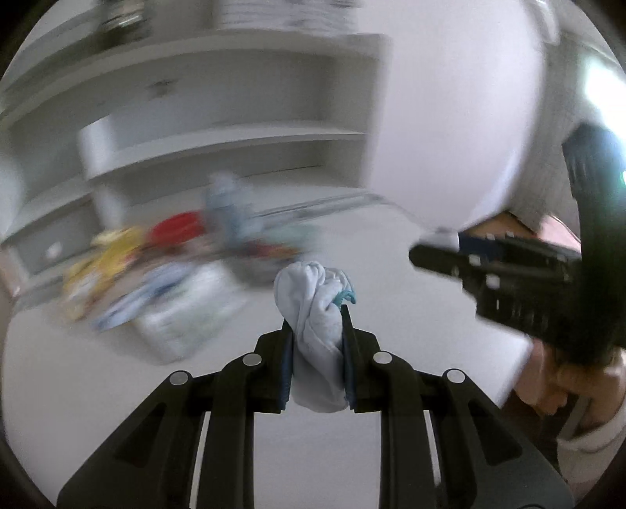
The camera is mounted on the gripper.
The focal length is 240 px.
i need the depth for the point near 317,313
Tell me briefly.
=> I'd say 0.095 meters.
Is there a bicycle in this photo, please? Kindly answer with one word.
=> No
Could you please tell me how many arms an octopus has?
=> An octopus has eight arms.
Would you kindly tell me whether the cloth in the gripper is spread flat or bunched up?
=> The cloth is bunched up between the gripper's jaws.
how far away is the spot at 263,378 from the camera in this shot
Tell me briefly.
=> 0.069 meters.
How far into the scene is the spot at 107,303, counting from the camera? Tell me briefly.
=> The depth is 0.256 meters.
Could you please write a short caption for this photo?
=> A black gripper holds a bunched-up white cloth above a pale tabletop with shelves behind it.
